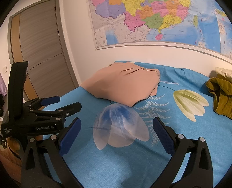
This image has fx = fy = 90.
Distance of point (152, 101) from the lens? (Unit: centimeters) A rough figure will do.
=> 24 centimeters.
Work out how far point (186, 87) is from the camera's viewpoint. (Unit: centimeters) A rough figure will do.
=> That's 27 centimeters.
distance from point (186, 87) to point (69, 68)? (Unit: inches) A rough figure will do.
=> Around 51 inches, point to point.
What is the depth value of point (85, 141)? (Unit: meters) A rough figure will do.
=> That's 0.18 meters.
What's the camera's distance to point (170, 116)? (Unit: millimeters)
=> That's 186 millimeters.
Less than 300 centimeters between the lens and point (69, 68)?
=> Yes.
